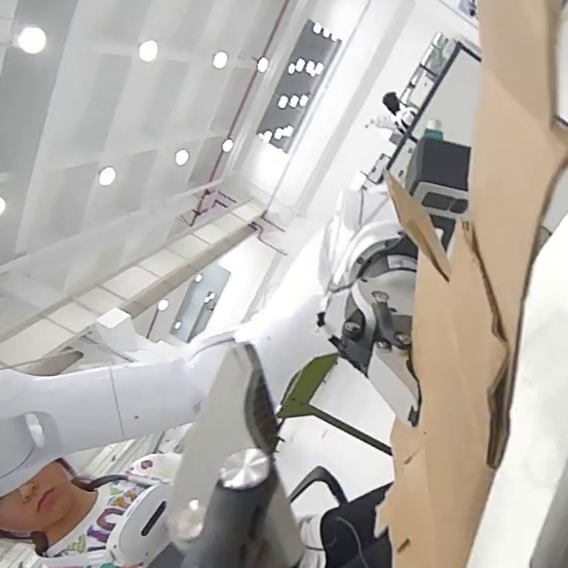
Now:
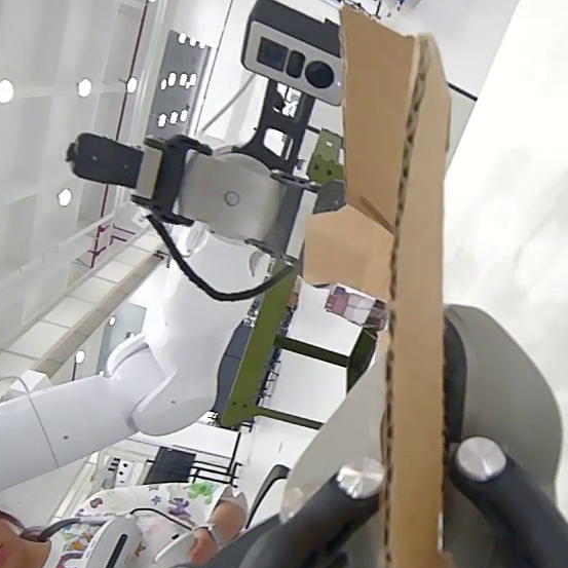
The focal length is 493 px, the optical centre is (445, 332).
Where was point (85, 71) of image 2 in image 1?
[224, 44]
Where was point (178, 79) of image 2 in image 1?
[305, 66]
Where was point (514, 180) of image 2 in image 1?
out of view
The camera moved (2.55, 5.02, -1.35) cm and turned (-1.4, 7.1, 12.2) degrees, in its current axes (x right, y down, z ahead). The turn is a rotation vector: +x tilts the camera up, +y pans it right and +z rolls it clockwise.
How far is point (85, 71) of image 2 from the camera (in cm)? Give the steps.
Match in image 1: (224, 44)
Lens distortion: too large to triangulate
Depth by eye ≈ 502.3 cm
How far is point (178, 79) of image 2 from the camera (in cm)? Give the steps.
Match in image 1: (305, 66)
Lens distortion: too large to triangulate
Depth by eye ≈ 526.3 cm
